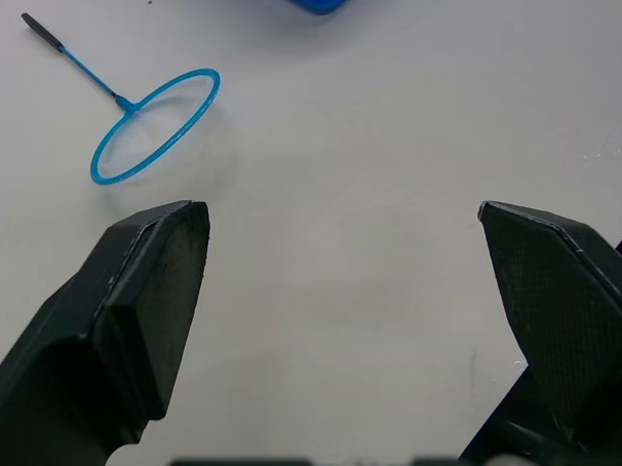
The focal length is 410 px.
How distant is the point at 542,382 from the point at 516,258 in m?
0.024

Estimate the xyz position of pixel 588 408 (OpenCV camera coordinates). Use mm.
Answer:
(44, 28, 62)

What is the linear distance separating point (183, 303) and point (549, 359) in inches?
2.76

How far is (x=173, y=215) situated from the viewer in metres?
0.076

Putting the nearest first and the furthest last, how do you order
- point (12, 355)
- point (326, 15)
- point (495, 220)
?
point (12, 355) < point (495, 220) < point (326, 15)

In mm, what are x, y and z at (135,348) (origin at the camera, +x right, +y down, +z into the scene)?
(-27, 18, 61)

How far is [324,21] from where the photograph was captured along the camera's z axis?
24.1cm

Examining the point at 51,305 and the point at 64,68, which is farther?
the point at 64,68

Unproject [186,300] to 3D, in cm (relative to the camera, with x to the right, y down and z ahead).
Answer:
(-2.6, 1.4, 8.2)

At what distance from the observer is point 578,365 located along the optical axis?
0.211ft

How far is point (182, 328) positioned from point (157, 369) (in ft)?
0.045

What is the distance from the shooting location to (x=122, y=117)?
0.216 m

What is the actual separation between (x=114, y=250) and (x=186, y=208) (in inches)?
0.79

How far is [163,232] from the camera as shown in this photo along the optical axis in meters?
0.070

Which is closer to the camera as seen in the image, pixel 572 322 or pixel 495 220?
pixel 572 322

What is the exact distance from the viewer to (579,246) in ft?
0.215

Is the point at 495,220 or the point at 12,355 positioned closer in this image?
the point at 12,355

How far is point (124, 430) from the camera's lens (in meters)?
0.064

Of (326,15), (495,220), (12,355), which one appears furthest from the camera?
(326,15)

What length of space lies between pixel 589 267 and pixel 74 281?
8.1cm

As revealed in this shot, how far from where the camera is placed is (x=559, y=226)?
7.1cm

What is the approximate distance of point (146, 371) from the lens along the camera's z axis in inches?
2.51
